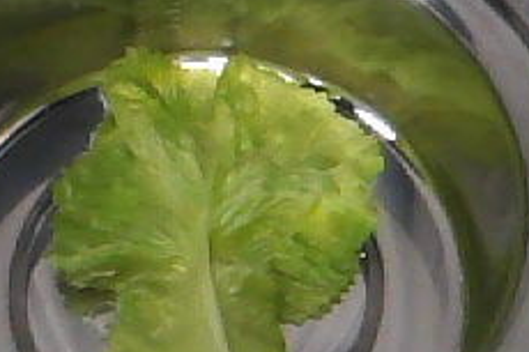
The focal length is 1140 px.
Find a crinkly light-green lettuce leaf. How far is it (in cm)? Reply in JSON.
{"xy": [215, 212], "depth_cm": 38.6}
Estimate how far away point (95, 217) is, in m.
0.389
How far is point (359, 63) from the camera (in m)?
0.425
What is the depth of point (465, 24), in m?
0.381
